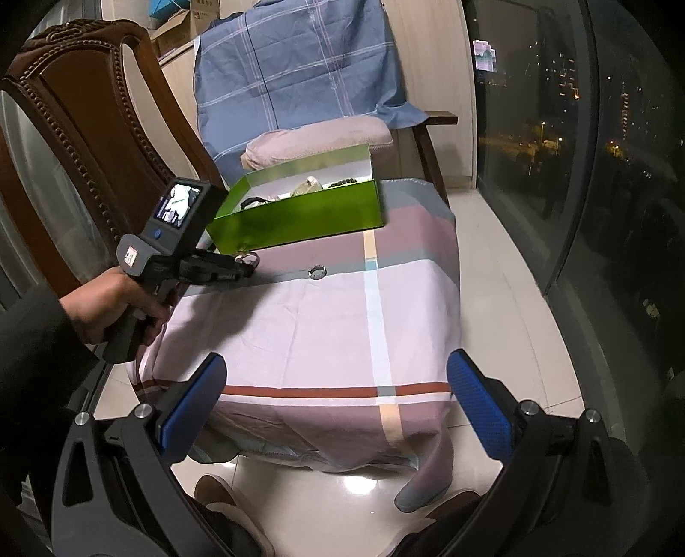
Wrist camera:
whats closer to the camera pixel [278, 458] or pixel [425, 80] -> Pixel [278, 458] is closest.
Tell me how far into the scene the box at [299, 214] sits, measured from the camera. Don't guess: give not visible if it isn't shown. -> The box at [299, 214] sits about 35.8 cm away.
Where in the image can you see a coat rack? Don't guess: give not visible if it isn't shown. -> not visible
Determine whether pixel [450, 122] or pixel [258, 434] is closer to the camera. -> Pixel [258, 434] sits closer.
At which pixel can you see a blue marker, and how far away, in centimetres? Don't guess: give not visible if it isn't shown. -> not visible
